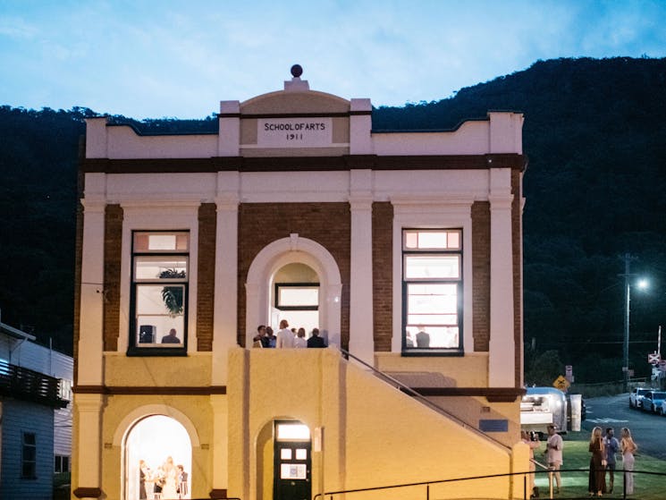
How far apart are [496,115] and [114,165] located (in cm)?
886

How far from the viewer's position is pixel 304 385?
68.3 ft

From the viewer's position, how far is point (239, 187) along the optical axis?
23.7 m

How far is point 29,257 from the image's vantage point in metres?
72.3

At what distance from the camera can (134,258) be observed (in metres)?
24.0

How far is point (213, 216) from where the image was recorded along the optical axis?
23.8 meters

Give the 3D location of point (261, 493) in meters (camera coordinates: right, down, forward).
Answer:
(-1.45, 4.94, 21.06)

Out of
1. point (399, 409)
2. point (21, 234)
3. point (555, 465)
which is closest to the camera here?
point (399, 409)

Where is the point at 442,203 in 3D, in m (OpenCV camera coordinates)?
(2.47, -1.05, 23.31)

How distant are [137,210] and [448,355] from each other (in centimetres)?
787

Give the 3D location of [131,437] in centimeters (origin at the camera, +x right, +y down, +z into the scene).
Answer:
(-457, 426, 2353)

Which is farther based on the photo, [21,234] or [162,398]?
[21,234]

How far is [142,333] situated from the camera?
2389 cm

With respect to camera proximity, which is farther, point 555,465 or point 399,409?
point 555,465

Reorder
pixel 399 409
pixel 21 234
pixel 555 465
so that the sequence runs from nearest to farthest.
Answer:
pixel 399 409 < pixel 555 465 < pixel 21 234

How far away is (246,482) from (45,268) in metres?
54.8

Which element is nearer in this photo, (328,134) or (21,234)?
(328,134)

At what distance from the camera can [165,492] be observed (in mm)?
23156

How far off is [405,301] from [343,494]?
4.83 meters

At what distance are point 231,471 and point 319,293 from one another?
5127 millimetres

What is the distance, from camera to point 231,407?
20734mm

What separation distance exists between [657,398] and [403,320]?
119 ft

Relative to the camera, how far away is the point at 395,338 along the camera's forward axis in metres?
23.0
